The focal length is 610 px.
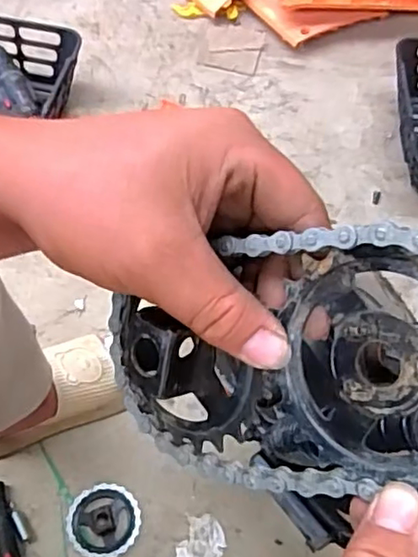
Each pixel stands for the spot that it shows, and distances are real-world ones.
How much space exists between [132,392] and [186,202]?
10.8 cm

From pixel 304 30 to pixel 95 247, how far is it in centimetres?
108.3

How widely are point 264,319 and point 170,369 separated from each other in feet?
0.147

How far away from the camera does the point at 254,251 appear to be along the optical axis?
0.221 meters

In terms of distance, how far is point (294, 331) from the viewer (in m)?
0.219

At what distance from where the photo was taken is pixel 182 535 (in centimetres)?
75.2

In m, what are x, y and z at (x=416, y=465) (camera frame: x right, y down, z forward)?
(0.068, 0.061, 0.194)

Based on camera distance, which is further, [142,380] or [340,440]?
[142,380]

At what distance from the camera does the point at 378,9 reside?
1164mm

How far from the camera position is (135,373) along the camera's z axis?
0.243 m

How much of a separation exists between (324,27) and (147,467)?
34.12 inches

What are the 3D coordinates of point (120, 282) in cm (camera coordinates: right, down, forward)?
(-3.0, 0.2, 21.0)

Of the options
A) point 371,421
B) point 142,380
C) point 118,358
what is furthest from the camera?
point 118,358

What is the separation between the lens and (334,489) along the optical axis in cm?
21.2

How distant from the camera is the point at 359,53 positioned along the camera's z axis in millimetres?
1172

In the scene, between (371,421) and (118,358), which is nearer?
(371,421)

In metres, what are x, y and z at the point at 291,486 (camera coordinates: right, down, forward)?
(0.031, 0.079, 0.224)

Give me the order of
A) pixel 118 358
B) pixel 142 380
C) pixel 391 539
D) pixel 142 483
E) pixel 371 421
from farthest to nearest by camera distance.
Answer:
1. pixel 142 483
2. pixel 118 358
3. pixel 142 380
4. pixel 371 421
5. pixel 391 539

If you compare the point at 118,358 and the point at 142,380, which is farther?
the point at 118,358

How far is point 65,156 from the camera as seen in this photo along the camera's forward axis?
0.213 metres

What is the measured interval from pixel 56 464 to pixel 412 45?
2.932 feet

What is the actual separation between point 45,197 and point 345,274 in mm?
105

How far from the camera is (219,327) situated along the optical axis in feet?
0.693
